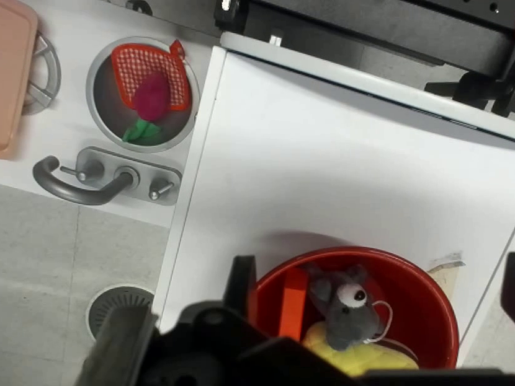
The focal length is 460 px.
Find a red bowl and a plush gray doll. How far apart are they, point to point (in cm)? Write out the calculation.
Red bowl: at (422, 329), depth ~ 33.5 cm
Plush gray doll: at (340, 298), depth ~ 30.5 cm
Offset across the image ~ 6.9 cm
Depth offset = 33.5 - 30.5 = 3.0 cm
Distance = sqrt(offset across the image**2 + depth offset**2) = sqrt(6.9**2 + 3.0**2) = 7.5 cm
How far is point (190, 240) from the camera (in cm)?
33.8
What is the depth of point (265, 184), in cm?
32.8
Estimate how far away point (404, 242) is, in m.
0.35
